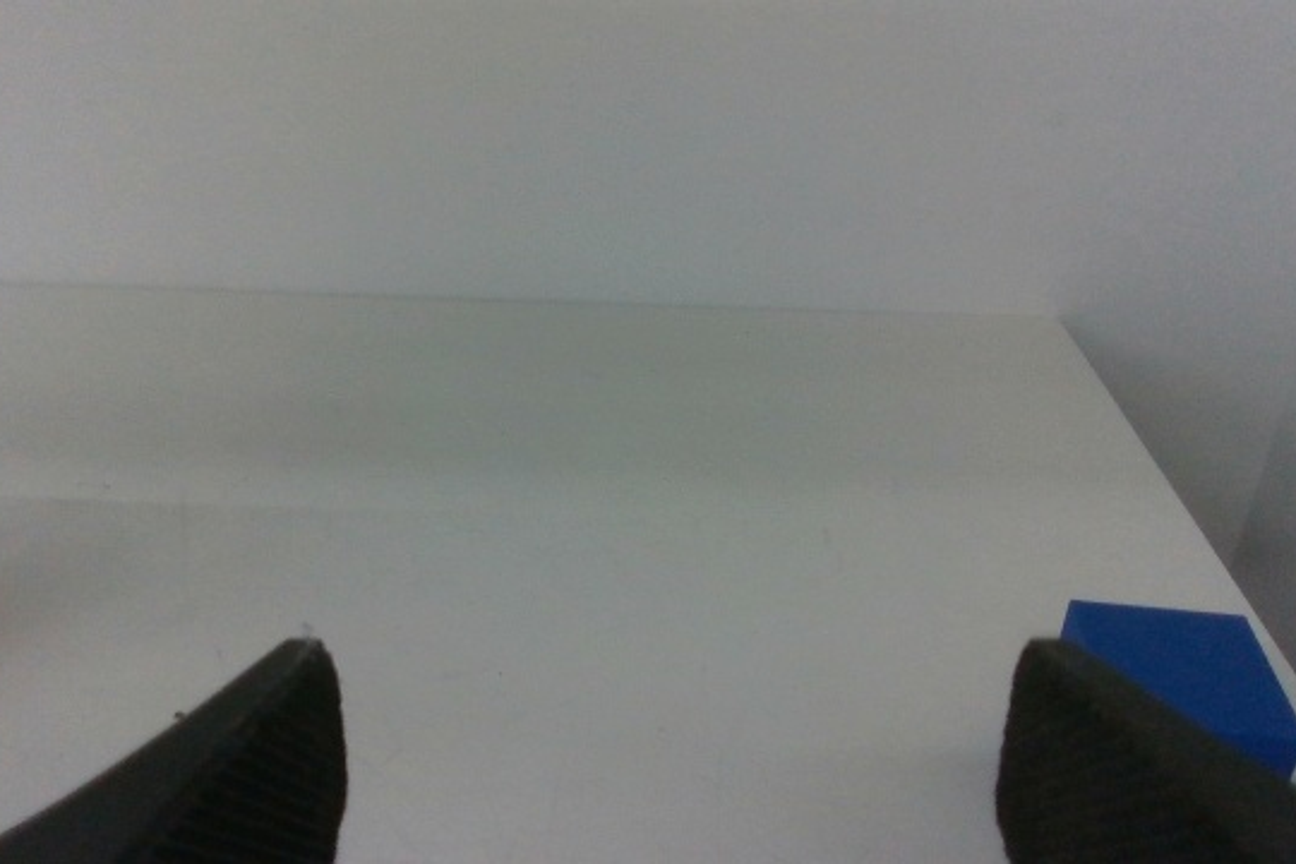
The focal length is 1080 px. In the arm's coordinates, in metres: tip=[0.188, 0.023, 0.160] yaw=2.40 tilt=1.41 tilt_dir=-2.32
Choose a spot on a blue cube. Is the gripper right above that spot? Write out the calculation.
Blue cube: pixel (1182, 680)
Where the gripper would land: below the picture
Error right in the picture ≈ 0.141 m
Error up in the picture ≈ 0.125 m
Picture right, in the arm's axes = (cos(yaw), sin(yaw)) = (cos(2.40), sin(2.40)) = (-0.737, 0.675)
Picture up, in the arm's axes = (-sin(yaw), cos(yaw)) = (-0.675, -0.737)
Move = error right × picture right + error up × picture up = 0.141 × (-0.737, 0.675) + 0.125 × (-0.675, -0.737) = (-0.188, 0.003) m
New position = tip + move = (0.188, 0.023) + (-0.188, 0.003) = (0.000, 0.026) m
Length of the move = √((-0.188)² + 0.003²) = 0.188 m
Lined up (within 0.02 m)? 0.188 ≥ 0.02, so no
